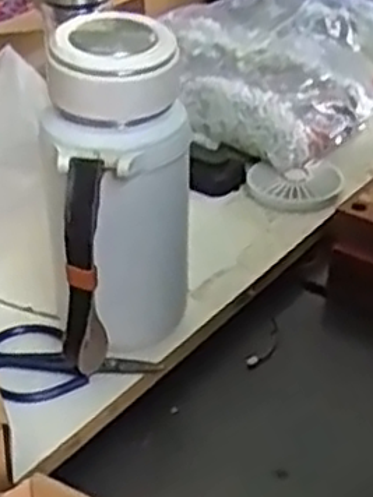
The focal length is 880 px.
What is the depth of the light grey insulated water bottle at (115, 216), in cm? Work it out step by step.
Opposite edges: (101, 11), (136, 352)
True size ~ 22.4 cm
Size in pixels = sqrt((136 - 101)**2 + (352 - 11)**2) = 343 px
Depth = focal length * true size / size in pixels = 880 * 22.4 / 343 = 57.5 cm
